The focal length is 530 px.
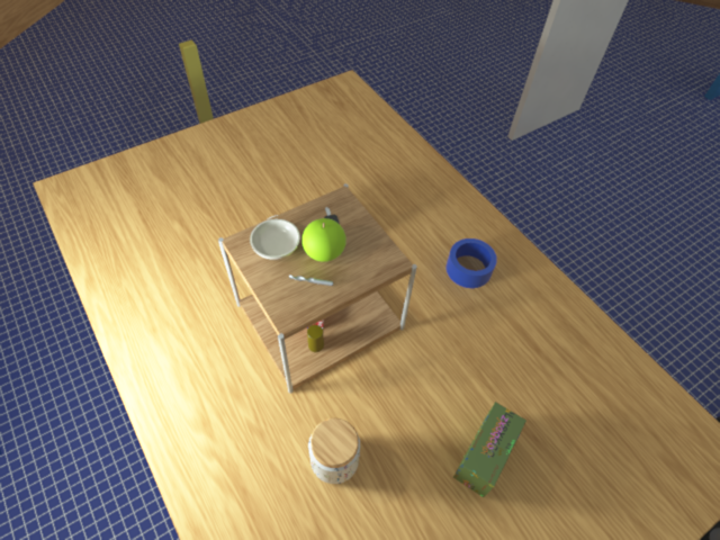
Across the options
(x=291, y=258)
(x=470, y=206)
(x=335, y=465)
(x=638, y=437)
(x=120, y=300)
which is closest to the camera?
(x=335, y=465)

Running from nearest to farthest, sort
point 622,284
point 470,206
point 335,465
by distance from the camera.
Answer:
point 335,465 < point 470,206 < point 622,284

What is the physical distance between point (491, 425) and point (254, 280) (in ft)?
1.53

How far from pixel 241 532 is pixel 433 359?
46.1 centimetres

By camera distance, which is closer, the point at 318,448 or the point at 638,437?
the point at 318,448

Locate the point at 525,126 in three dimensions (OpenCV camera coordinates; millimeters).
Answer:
(815, -704, 2606)

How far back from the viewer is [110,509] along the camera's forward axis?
1600mm

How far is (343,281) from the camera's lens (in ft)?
2.91

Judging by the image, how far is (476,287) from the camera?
1.15 m

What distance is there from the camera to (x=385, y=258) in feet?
3.01

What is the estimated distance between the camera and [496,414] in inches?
35.74

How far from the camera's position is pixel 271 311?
2.786ft

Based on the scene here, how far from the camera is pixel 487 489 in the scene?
2.841 feet

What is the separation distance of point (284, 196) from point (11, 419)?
4.125 feet

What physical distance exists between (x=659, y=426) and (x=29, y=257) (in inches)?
87.52

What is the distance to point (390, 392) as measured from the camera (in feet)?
3.30

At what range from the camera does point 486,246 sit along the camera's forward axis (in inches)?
45.60

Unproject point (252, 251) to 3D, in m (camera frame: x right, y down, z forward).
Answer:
(-0.186, -0.032, 0.917)

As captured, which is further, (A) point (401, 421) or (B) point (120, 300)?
(B) point (120, 300)

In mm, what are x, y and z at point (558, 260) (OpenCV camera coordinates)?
(826, -40, 2209)

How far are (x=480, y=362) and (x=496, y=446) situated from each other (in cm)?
20.4

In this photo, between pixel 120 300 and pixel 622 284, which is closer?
pixel 120 300

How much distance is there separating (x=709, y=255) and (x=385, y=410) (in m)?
1.94
